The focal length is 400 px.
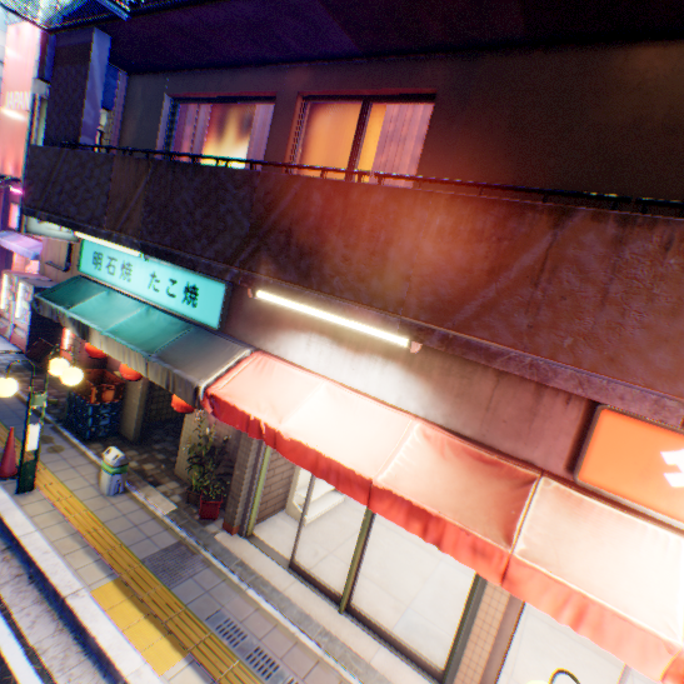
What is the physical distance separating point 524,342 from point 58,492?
7.55 metres

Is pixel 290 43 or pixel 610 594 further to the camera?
pixel 290 43

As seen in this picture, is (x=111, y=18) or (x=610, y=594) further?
(x=111, y=18)

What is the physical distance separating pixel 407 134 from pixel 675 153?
290 centimetres

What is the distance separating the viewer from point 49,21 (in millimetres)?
6434

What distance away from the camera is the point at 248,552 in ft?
21.0

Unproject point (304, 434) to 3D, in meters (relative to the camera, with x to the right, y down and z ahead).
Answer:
(-0.41, 1.04, 4.54)

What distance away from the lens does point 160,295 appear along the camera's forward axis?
6.93 meters

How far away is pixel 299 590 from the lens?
588 cm

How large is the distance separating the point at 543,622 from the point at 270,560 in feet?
14.7

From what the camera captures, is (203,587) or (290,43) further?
(203,587)

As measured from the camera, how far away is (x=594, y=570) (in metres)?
3.13

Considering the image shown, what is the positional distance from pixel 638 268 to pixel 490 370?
1771 millimetres

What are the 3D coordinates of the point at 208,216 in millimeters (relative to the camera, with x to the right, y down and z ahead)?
(-1552, -1460, 4718)

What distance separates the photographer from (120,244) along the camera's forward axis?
5771 mm

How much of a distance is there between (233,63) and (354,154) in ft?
9.03

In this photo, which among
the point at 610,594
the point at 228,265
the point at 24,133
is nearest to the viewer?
the point at 610,594

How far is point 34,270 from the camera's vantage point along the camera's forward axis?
1696 centimetres

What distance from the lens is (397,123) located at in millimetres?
5204

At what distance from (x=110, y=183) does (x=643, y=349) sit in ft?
21.8

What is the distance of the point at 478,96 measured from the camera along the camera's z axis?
430cm

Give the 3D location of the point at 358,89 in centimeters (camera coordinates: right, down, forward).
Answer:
(22, -326, 513)

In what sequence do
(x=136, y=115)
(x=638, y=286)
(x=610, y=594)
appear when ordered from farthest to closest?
(x=136, y=115) > (x=610, y=594) > (x=638, y=286)
